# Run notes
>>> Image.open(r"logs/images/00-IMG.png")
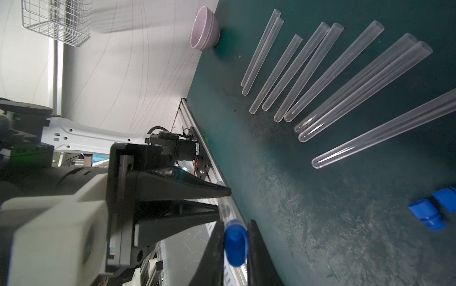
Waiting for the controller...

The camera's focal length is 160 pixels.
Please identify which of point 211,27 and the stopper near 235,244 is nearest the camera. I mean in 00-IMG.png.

stopper near 235,244

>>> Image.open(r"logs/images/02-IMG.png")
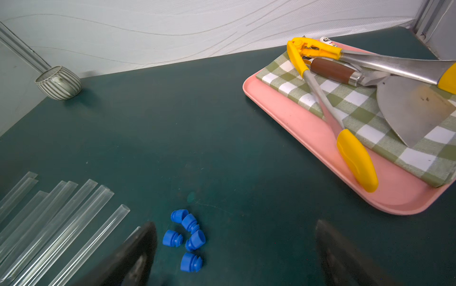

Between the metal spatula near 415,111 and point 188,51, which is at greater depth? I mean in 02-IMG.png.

point 188,51

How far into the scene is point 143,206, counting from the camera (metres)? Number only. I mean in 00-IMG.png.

0.133

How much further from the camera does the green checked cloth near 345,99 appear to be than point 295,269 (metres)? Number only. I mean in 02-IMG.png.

0.091

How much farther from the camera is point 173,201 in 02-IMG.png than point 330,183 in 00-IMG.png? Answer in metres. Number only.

0.031

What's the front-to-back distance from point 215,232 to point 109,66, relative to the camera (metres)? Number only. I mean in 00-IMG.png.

0.472

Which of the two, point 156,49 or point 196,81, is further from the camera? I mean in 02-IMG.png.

point 156,49

